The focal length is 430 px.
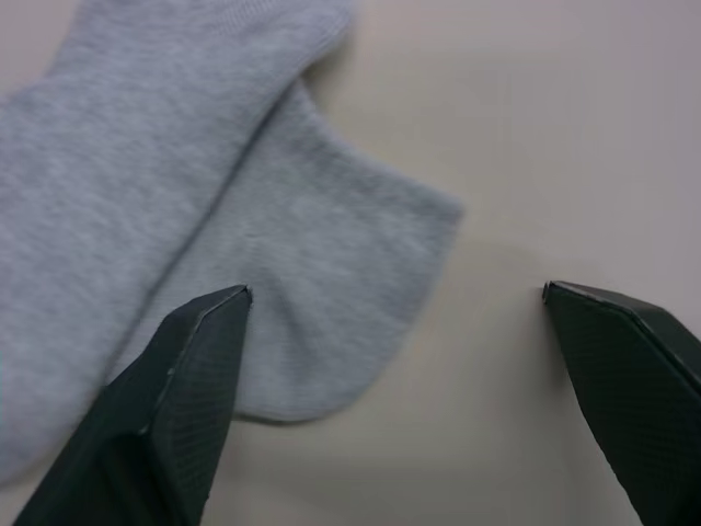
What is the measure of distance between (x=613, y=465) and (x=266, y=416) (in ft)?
0.22

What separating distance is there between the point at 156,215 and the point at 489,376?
0.09 m

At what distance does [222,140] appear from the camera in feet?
0.34

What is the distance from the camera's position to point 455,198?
0.321ft

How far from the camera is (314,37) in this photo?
10.8cm

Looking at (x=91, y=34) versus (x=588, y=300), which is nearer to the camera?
(x=588, y=300)

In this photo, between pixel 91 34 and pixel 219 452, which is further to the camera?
pixel 91 34

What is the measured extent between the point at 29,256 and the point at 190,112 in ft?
0.17

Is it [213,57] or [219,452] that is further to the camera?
[213,57]

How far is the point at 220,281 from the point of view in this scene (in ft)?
0.34

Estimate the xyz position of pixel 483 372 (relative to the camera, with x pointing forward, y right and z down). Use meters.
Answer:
(0.094, 0.030, 0.024)

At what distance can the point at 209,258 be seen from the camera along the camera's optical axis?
10.5 cm

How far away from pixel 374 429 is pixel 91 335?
0.214ft

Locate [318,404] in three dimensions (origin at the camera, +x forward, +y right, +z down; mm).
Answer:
(92, -7, 30)

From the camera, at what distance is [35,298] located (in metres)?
0.10

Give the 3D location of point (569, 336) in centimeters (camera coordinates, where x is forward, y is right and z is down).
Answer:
(8.6, 4.4, 1.5)

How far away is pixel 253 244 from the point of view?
0.337ft

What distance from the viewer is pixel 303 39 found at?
108mm

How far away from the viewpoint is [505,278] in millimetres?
98

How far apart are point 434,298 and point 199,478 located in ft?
0.19

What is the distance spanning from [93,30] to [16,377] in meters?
0.10
